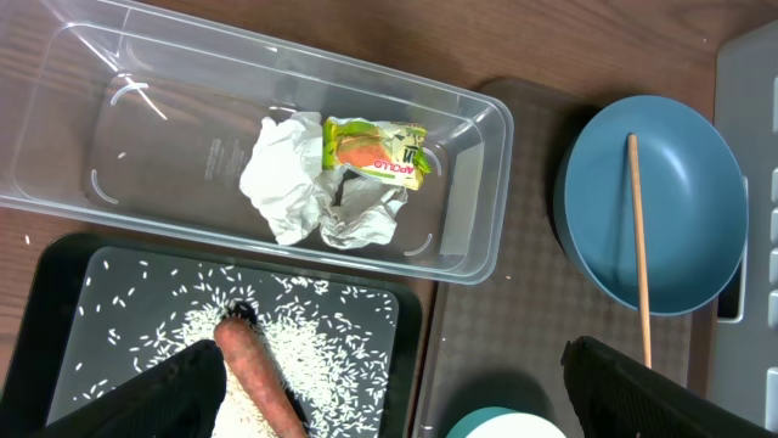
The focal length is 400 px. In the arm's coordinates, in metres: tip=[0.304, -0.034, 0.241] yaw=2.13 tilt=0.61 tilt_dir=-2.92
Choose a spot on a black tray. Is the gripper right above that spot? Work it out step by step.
Black tray: pixel (52, 304)
Where the gripper would land: (323, 290)
Error right in the picture ~ -0.195 m
Error up in the picture ~ -0.009 m
Picture right, in the arm's axes = (cos(yaw), sin(yaw)) = (cos(2.13), sin(2.13)) = (-0.531, 0.848)
Picture up, in the arm's axes = (-sin(yaw), cos(yaw)) = (-0.848, -0.531)
Move = error right * picture right + error up * picture up = -0.195 * (-0.531, 0.848) + (-0.009) * (-0.848, -0.531) = (0.111, -0.161) m
New position = tip + move = (0.304, -0.034) + (0.111, -0.161) = (0.415, -0.195) m
Length of the move = sqrt(0.111**2 + (-0.161)**2) = 0.196 m
Lined up (within 0.02 m)? 0.196 >= 0.02, so no
